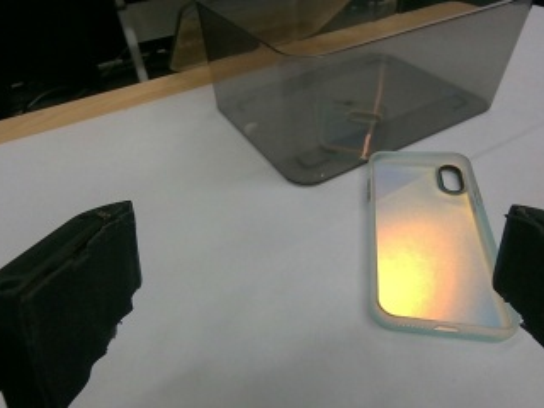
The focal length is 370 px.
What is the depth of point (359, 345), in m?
0.19
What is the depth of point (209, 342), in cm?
19.4
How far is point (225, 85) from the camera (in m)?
0.32
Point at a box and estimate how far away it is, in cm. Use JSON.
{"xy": [349, 77], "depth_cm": 23.4}
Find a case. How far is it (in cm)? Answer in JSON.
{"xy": [436, 298], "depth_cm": 20.6}
